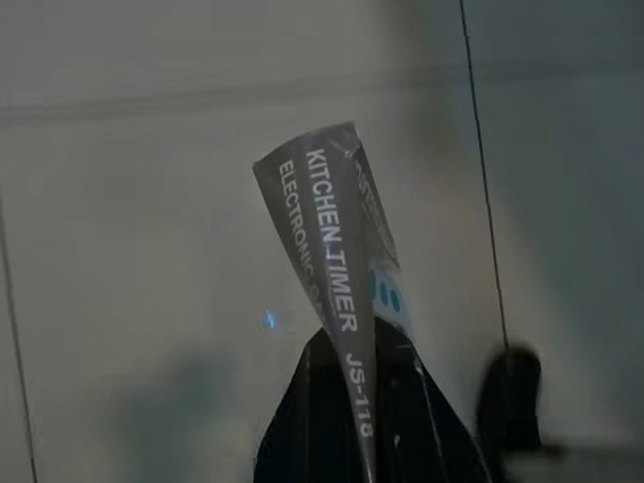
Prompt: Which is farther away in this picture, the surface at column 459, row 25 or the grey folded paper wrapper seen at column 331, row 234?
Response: The more distant is the surface at column 459, row 25.

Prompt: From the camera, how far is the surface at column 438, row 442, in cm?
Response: Looks like 7.0 cm.

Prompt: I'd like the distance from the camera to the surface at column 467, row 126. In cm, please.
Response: 73.9 cm from the camera.

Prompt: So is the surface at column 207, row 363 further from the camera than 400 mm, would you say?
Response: yes

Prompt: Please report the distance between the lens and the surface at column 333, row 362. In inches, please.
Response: About 3.2 in.

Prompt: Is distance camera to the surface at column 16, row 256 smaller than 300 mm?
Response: no

